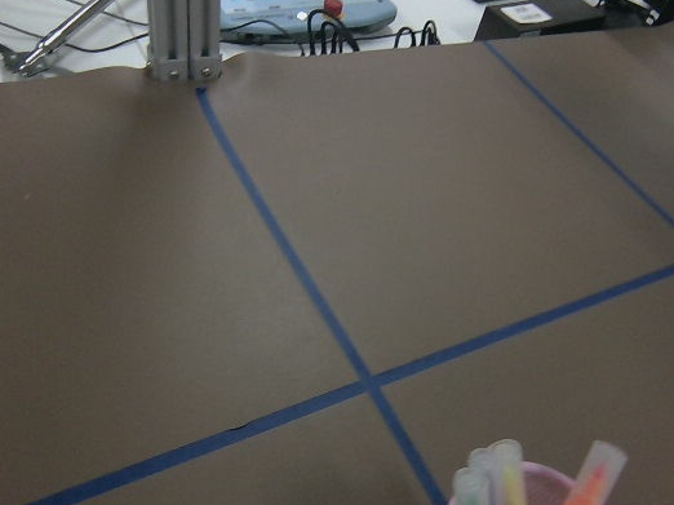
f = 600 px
How far does the camera sit from the surface at (666, 319) (centimetres)?
=> 51
Measure the surface at (62, 358) to the surface at (624, 118), straight line. Report lengths in centimetres.
=> 67
Distance from camera to the surface at (278, 49): does it exceed 40 cm? Return a boolean.
=> true
what is distance of the surface at (457, 393) to the camera
Report lengths in centimetres.
=> 43
camera to the surface at (62, 358) distance pls
Report lengths in centimetres.
=> 39
Distance of the surface at (335, 403) from camera < 30 cm? Return a boolean.
=> false
